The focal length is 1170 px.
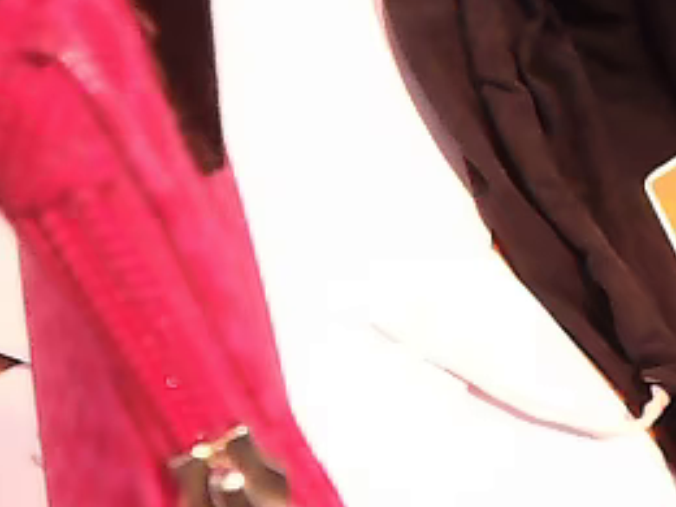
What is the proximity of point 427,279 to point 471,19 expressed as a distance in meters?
0.10

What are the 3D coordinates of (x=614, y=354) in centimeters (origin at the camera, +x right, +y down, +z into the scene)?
(9.7, 3.5, 40.4)

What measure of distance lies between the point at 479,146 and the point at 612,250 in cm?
6.2

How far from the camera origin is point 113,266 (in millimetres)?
98

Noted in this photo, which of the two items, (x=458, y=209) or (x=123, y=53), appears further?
(x=458, y=209)

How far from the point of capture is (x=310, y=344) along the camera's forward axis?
14.86 inches

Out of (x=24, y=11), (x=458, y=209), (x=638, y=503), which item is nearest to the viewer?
(x=24, y=11)

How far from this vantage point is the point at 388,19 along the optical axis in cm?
46.5

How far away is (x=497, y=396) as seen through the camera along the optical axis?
38.6 cm

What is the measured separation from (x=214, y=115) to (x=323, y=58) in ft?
1.08

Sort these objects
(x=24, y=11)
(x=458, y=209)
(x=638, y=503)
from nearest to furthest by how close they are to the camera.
(x=24, y=11), (x=638, y=503), (x=458, y=209)

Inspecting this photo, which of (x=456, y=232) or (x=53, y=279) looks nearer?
(x=53, y=279)

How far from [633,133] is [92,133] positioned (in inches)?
15.70

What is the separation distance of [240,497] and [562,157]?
1.148 feet

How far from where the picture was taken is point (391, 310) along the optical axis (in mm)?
393

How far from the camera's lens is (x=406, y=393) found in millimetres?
379

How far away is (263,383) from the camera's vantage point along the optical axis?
10.8 centimetres

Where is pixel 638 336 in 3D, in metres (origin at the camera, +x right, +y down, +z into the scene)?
(0.102, 0.028, 0.393)

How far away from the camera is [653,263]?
433mm

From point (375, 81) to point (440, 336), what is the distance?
0.11 meters

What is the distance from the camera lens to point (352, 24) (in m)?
0.46

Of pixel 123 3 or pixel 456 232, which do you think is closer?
pixel 123 3

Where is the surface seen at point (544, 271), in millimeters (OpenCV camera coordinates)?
(73, 6, 412)
